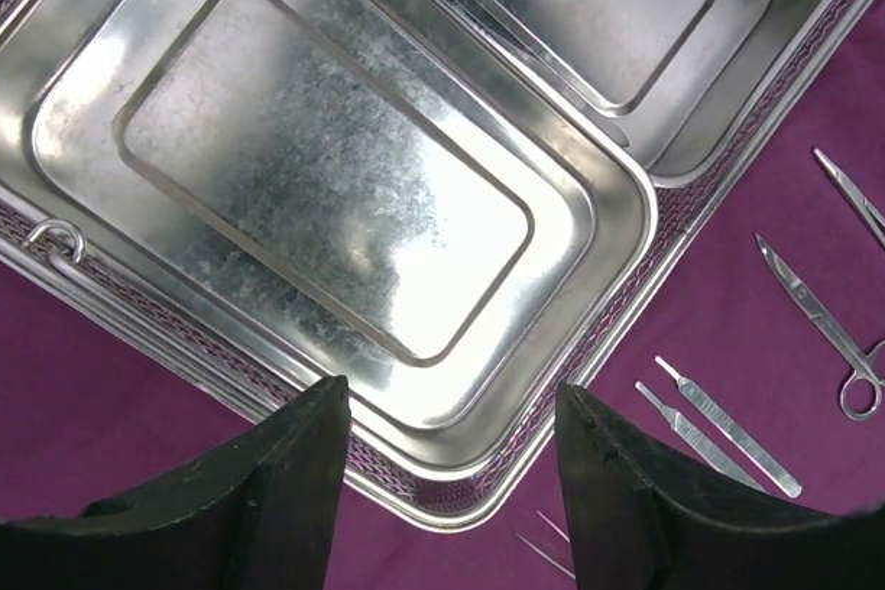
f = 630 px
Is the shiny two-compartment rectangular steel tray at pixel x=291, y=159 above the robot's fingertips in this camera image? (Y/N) Y
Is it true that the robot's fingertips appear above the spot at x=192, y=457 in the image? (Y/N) Y
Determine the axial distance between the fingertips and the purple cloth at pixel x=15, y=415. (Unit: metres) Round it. 0.06 metres
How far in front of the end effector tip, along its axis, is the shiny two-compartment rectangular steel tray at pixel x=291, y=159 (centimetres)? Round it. 15 centimetres
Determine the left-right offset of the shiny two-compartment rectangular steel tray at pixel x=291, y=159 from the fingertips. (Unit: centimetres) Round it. left by 7 centimetres
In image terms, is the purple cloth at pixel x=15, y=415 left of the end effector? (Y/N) Y
